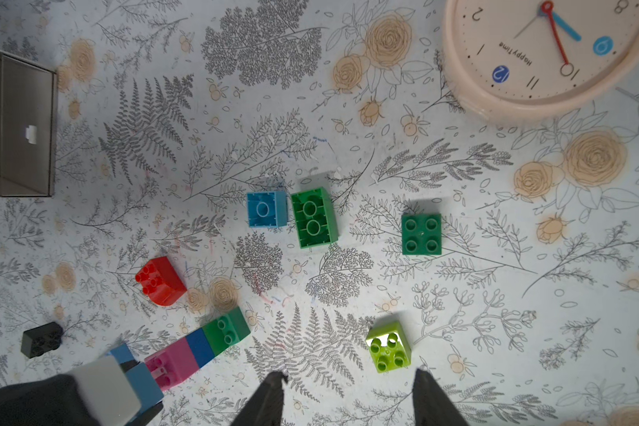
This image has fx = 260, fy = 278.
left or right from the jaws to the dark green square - Right.
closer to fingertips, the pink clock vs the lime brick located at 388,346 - The lime brick.
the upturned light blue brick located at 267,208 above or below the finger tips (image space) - Above.
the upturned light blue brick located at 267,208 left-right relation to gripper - Left.
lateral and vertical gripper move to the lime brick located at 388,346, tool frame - 3.4 cm to the right, then 9.6 cm down.
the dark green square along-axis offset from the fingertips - 13.1 cm.
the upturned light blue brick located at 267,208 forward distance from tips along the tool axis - 17.5 cm.
